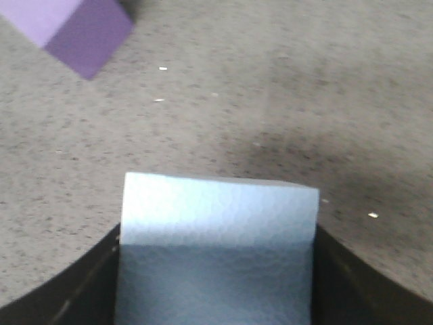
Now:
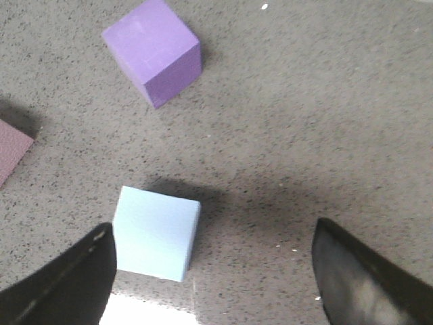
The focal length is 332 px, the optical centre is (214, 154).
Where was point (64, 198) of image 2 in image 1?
[7, 203]
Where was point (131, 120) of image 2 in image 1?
[64, 99]
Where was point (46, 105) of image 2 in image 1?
out of view
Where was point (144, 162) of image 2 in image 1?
[87, 146]
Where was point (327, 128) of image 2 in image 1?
[300, 60]
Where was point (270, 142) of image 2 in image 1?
[231, 93]
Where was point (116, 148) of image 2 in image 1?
[52, 136]
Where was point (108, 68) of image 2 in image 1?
[29, 44]
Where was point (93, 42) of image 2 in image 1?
hidden
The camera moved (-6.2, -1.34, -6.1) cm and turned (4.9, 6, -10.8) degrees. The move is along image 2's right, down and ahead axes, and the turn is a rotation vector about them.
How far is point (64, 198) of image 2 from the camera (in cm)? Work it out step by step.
Match in image 1: (7, 203)
Lens distortion: small
With the camera's turn undone = (7, 203) rotated by (-4.9, -6, 10.8) degrees = (-57, 190)
Disparity in x = -57 - 64 = -121 px
Pixels from centre = -57 - 214 = -271 px
Depth = (focal length × move right - pixels from centre × move ahead) / disparity = (332 × (-6.2) - (-271) × (-6.1)) / (-121) = (-2058.4 - 1653.1) / (-121) = -3711.5 / (-121) = 30.7 cm
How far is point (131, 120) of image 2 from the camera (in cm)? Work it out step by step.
Match in image 1: (64, 99)
Lens distortion: small
With the camera's turn undone = (64, 99) rotated by (-4.9, -6, 10.8) degrees = (34, 94)
Disparity in x = 34 - 131 = -97 px
Pixels from centre = 34 - 214 = -180 px
Depth = (focal length × move right - pixels from centre × move ahead) / disparity = (332 × (-6.2) - (-180) × (-6.1)) / (-97) = (-2058.4 - 1098) / (-97) = -3156.4 / (-97) = 32.5 cm
